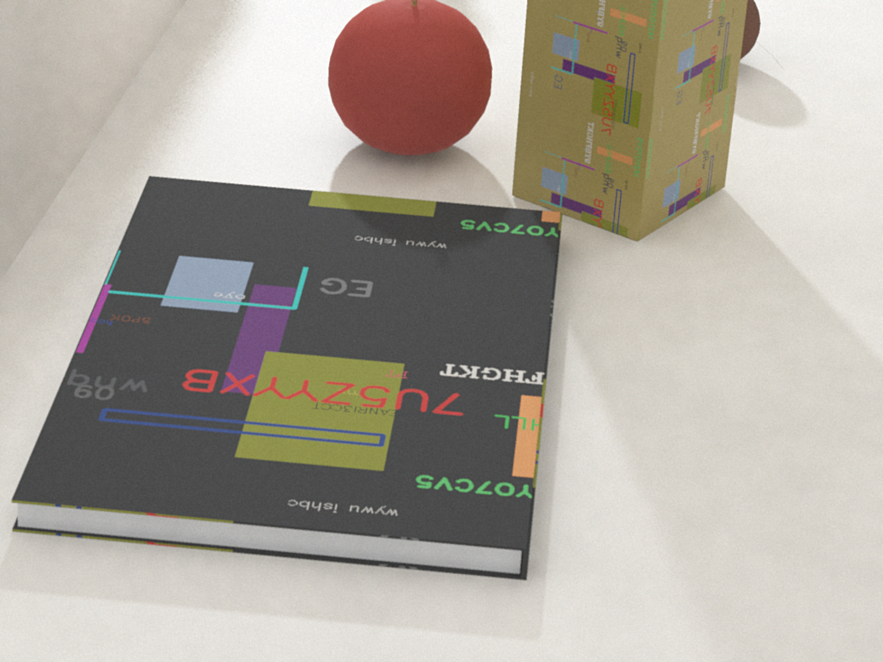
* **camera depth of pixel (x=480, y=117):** 111.2 cm
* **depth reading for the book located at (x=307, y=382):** 92.4 cm
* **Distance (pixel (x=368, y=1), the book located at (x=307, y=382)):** 39.1 cm
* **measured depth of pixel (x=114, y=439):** 88.3 cm
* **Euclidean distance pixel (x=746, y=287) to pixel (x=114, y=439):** 27.9 cm
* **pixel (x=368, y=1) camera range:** 127.2 cm
